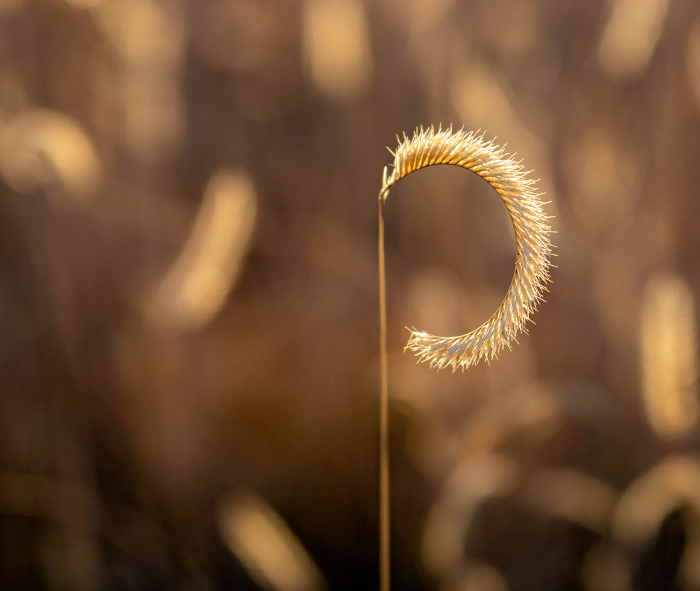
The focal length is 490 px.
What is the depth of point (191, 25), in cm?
7.2
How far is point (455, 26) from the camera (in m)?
0.073
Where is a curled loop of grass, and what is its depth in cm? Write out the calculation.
Pixel: (524, 228)
Opposite edges: (468, 133), (498, 352)
Size in the image = sqrt((498 - 468)**2 + (352 - 133)**2) = 221 px
Actual size ~ 2.3 cm
Depth = focal length * actual size / size in the image = 490 * 2.3 / 221 = 5.1 cm
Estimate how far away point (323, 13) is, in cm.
7.3
